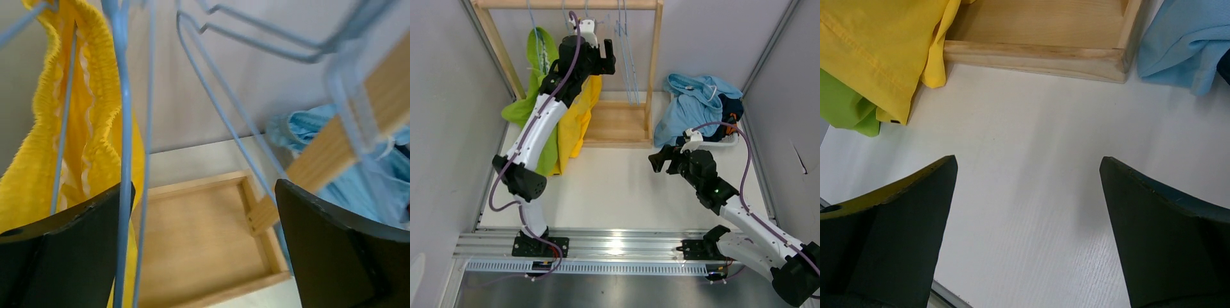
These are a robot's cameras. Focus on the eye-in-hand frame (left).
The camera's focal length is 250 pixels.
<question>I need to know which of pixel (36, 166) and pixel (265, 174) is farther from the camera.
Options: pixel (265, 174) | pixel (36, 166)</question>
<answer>pixel (265, 174)</answer>
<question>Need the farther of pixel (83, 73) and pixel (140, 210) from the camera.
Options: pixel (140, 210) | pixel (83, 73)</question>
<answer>pixel (140, 210)</answer>
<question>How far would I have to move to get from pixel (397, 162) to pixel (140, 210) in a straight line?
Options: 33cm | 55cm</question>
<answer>55cm</answer>
